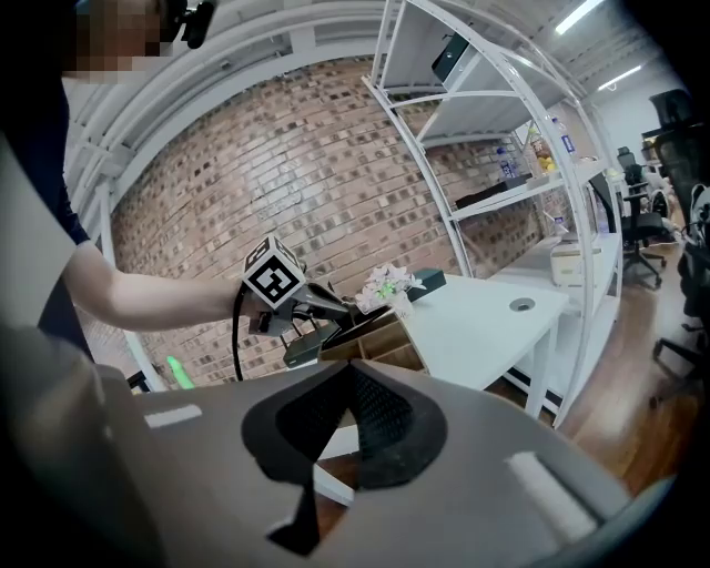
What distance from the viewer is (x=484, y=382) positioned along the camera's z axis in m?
0.216

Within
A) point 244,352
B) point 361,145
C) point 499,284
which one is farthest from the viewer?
point 244,352

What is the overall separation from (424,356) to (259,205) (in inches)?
34.96

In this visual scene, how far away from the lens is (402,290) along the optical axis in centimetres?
48.0

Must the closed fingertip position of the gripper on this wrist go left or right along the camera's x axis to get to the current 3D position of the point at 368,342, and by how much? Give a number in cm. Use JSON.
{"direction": "right", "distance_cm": 3.4}

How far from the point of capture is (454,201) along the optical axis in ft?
2.474

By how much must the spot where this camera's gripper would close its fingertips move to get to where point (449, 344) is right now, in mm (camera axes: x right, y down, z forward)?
(222, 92, 235)

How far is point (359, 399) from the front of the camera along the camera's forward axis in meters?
0.090

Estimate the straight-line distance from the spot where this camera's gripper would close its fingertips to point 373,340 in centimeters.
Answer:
24.1

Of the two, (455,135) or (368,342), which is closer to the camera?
(368,342)

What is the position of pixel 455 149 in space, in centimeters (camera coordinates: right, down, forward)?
(55.4, -73.3, 71.0)

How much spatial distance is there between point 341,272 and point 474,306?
545 mm

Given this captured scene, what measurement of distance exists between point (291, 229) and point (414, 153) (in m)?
0.689

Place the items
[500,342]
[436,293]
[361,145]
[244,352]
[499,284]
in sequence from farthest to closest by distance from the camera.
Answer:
[244,352] → [361,145] → [436,293] → [499,284] → [500,342]

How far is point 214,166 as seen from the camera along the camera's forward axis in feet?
2.119

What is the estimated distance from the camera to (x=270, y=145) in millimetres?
660

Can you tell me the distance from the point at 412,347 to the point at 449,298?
34.2 centimetres

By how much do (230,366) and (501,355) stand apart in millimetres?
1199

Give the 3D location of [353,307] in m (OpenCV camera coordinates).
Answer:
(-0.005, 0.055, 0.337)

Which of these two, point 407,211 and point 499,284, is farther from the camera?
point 407,211

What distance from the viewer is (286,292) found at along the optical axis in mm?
222

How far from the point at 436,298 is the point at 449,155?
30.98 inches

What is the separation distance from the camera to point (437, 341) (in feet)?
1.222

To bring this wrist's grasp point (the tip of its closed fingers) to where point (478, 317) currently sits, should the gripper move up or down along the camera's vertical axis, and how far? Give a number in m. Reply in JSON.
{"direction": "down", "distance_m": 0.040}

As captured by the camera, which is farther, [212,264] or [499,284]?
[212,264]

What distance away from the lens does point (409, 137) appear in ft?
2.116

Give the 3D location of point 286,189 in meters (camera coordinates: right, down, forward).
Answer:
(-0.323, -0.431, 0.700)
